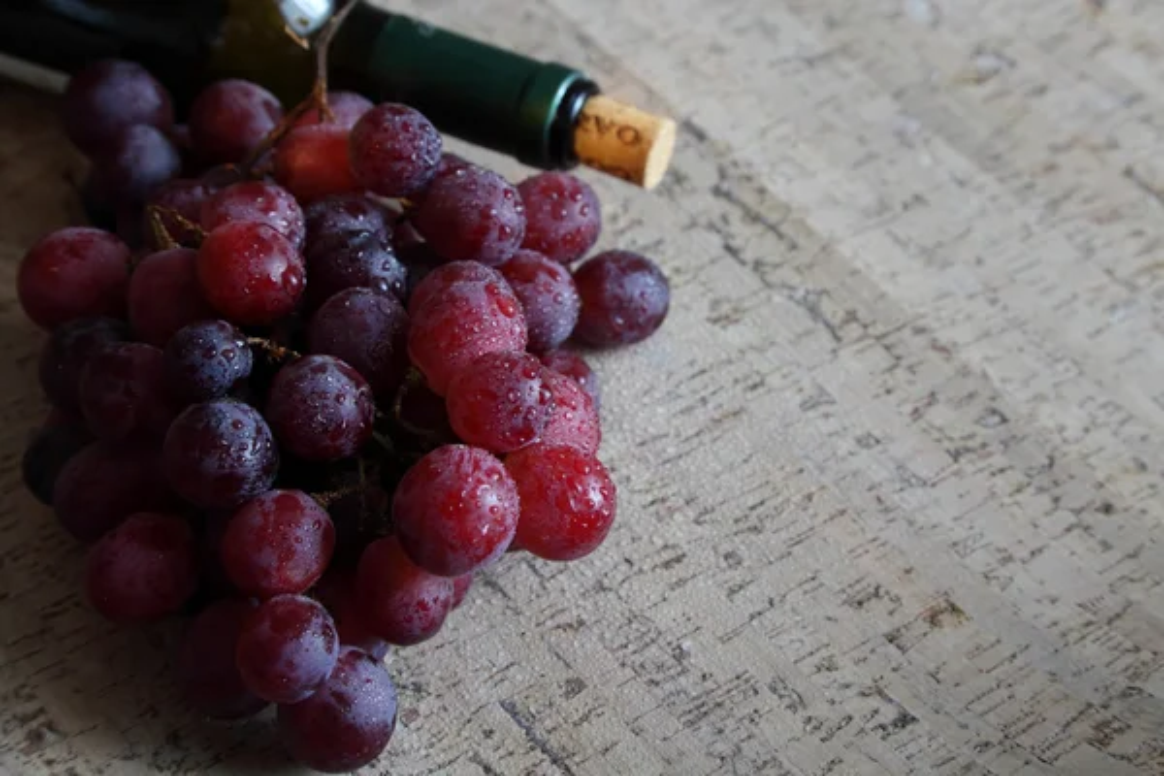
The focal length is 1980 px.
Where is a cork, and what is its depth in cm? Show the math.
Location: (623, 140)
Endpoints: (579, 119), (670, 161)
Span in the image = sqrt((670 - 579)^2 + (161 - 119)^2) = 100 px
Actual span: about 2.3 cm
Distance from the camera = focal length * actual span / span in the image = 1980 * 2.3 / 100 = 45.5 cm
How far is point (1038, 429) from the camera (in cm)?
46.2
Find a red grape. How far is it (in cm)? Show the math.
Location: (456, 511)
Endpoints: (431, 573), (480, 451)
Span in the image = sqrt((480 - 431)^2 + (573 - 451)^2) = 131 px
Actual span: about 2.4 cm
Distance from the camera = focal length * actual span / span in the image = 1980 * 2.4 / 131 = 36.3 cm
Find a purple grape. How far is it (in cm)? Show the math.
Location: (220, 454)
Endpoints: (161, 454), (278, 454)
Span in the image = 278 - 161 = 117 px
Actual span: about 2.2 cm
Distance from the camera = focal length * actual span / span in the image = 1980 * 2.2 / 117 = 37.2 cm
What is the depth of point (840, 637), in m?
0.419
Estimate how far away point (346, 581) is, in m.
0.388
